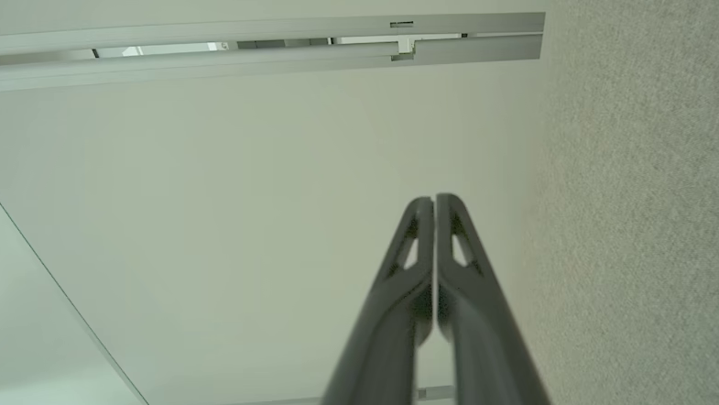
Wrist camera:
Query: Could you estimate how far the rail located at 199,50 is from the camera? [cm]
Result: That's 72.2 cm.
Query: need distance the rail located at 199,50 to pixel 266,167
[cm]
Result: They're about 22.6 cm apart.
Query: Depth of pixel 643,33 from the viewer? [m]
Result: Its depth is about 0.199 m.
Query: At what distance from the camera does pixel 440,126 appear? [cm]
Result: It's roughly 76.6 cm from the lens.
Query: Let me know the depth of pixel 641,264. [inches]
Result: Depth: 8.6 in.
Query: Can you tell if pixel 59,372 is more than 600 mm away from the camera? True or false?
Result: true
